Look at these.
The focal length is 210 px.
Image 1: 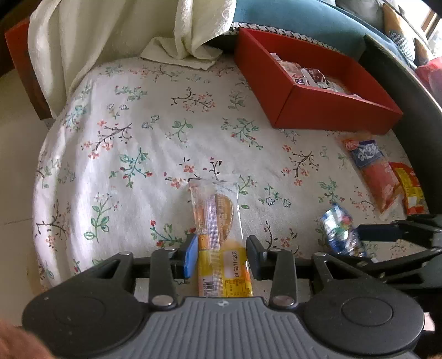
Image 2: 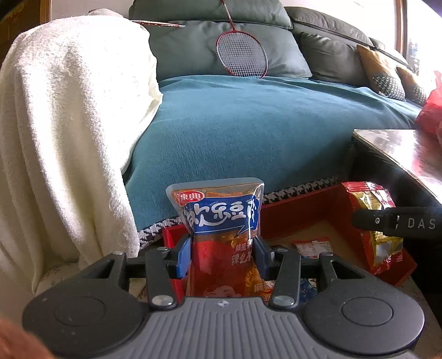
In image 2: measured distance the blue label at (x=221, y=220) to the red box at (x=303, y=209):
7.3 inches.
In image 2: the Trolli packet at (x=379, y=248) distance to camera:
5.5 inches.
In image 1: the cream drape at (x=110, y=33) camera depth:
8.4 inches.
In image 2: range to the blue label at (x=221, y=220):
5.7 inches.
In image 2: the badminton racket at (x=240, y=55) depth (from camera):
24.5 inches.
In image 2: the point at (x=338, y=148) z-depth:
11.2 inches.
